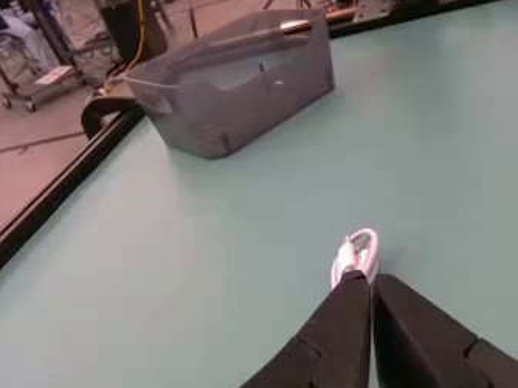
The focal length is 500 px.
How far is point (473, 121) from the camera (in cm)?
46.6
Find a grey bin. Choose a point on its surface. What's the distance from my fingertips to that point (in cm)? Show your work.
Where the fingertips would meet: at (372, 294), depth ≈ 11.0 cm
Grey bin: at (267, 79), depth ≈ 54.7 cm
Ahead = object depth - fingertip depth = 54.7 - 11.0 = 43.7 cm
Right of the fingertips ≈ -7.3 cm
Down from the fingertips ≈ -15.6 cm
Distance = √(ahead² + right² + down²) = √(43.7² + (-7.3)² + (-15.6)²) = 47.0 cm
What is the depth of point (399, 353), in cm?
8.0
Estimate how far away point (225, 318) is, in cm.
34.1
